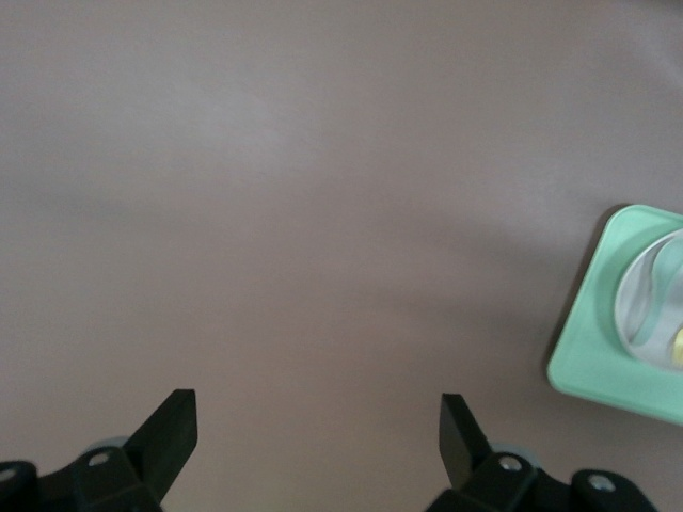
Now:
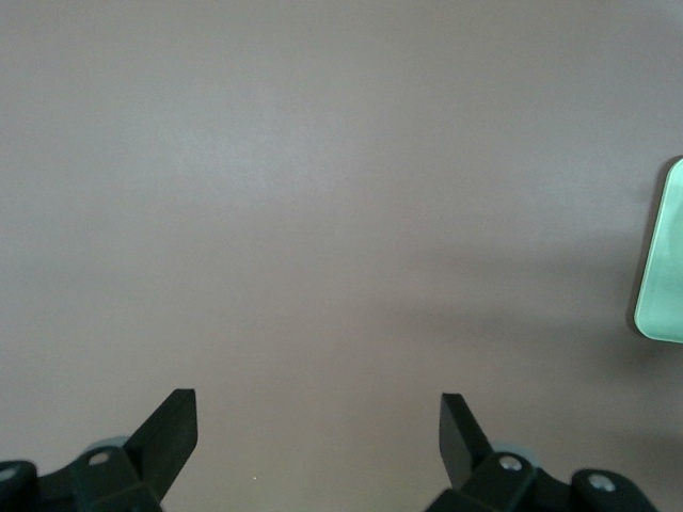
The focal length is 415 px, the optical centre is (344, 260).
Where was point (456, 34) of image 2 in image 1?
[403, 26]
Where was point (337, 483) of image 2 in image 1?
[219, 492]
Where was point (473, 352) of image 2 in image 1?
[376, 379]
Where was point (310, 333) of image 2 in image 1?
[204, 335]
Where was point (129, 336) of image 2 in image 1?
[3, 312]
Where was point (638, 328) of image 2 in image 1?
[549, 375]
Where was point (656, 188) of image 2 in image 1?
[594, 234]
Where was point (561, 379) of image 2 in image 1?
hidden
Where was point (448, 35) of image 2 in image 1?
[394, 26]
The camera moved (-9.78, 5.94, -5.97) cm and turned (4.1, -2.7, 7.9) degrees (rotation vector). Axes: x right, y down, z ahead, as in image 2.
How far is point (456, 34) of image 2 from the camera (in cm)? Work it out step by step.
Same point in image 1: (403, 26)
Lens distortion: small
Corrected for the turn = (403, 26) rotated by (-4.1, 2.7, -7.9) degrees = (391, 55)
Parallax in x = 391 − 456 = -65 px
Pixels from centre = 391 − 344 = 47 px
Depth = (focal length × move right − pixels from centre × move ahead) / parallax = (415 × (-9.78) − 47 × (-5.97)) / (-65) = (-4058.7 − (-280.59)) / (-65) = -3778.11 / (-65) = 58.1 cm
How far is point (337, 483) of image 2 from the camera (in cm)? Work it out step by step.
Same point in image 1: (219, 492)
Lens distortion: small
Corrected for the turn = (219, 492) rotated by (-4.1, 2.7, -7.9) degrees = (271, 544)
Parallax in x = 271 − 337 = -66 px
Pixels from centre = 271 − 344 = -73 px
Depth = (focal length × move right − pixels from centre × move ahead) / parallax = (415 × (-9.78) − (-73) × (-5.97)) / (-66) = (-4058.7 − 435.81) / (-66) = -4494.51 / (-66) = 68.1 cm
